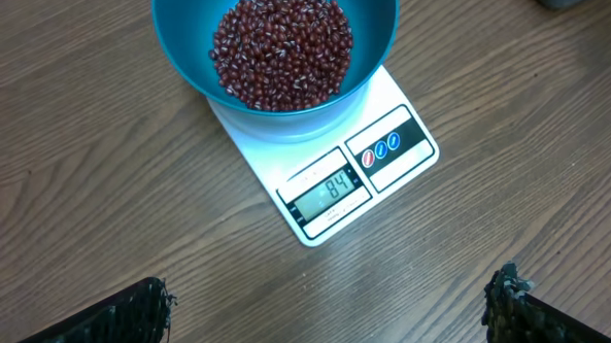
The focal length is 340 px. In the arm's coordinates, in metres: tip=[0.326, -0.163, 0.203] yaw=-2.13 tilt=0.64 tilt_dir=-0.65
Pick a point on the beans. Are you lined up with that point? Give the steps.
Beans: at (283, 49)
Going straight down, the gripper lands at: (313, 258)
Gap right in the picture ≈ -0.028 m
Gap up in the picture ≈ 0.170 m
Picture right, in the arm's axes = (cos(yaw), sin(yaw)) = (cos(-2.13), sin(-2.13)) = (-0.531, -0.848)
Picture up, in the arm's axes = (-sin(yaw), cos(yaw)) = (0.848, -0.531)
Move = gap right × picture right + gap up × picture up = -0.028 × (-0.531, -0.848) + 0.170 × (0.848, -0.531) = (0.159, -0.067) m
Target = tip + move = (0.326, -0.163) + (0.159, -0.067) = (0.485, -0.230) m
Distance to move = √(0.159² + (-0.067)²) = 0.173 m
Lined up (within 0.02 m)? 0.173 ≥ 0.02, so no
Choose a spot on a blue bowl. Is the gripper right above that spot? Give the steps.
Blue bowl: at (177, 39)
Going straight down, the gripper lands at: (313, 258)
Gap right in the picture ≈ -0.100 m
Gap up in the picture ≈ 0.154 m
Picture right, in the arm's axes = (cos(yaw), sin(yaw)) = (cos(-2.13), sin(-2.13)) = (-0.531, -0.848)
Picture up, in the arm's axes = (-sin(yaw), cos(yaw)) = (0.848, -0.531)
Move = gap right × picture right + gap up × picture up = -0.100 × (-0.531, -0.848) + 0.154 × (0.848, -0.531) = (0.184, 0.003) m
Target = tip + move = (0.326, -0.163) + (0.184, 0.003) = (0.510, -0.160) m
Distance to move = √(0.184² + 0.003²) = 0.184 m
Lined up (within 0.02 m)? 0.184 ≥ 0.02, so no
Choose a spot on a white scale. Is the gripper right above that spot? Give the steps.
White scale: at (262, 147)
Going straight down, the gripper lands at: (313, 258)
Gap right in the picture ≈ -0.046 m
Gap up in the picture ≈ 0.095 m
Picture right, in the arm's axes = (cos(yaw), sin(yaw)) = (cos(-2.13), sin(-2.13)) = (-0.531, -0.848)
Picture up, in the arm's axes = (-sin(yaw), cos(yaw)) = (0.848, -0.531)
Move = gap right × picture right + gap up × picture up = -0.046 × (-0.531, -0.848) + 0.095 × (0.848, -0.531) = (0.105, -0.011) m
Target = tip + move = (0.326, -0.163) + (0.105, -0.011) = (0.431, -0.174) m
Distance to move = √(0.105² + (-0.011)²) = 0.106 m
Lined up (within 0.02 m)? 0.106 ≥ 0.02, so no
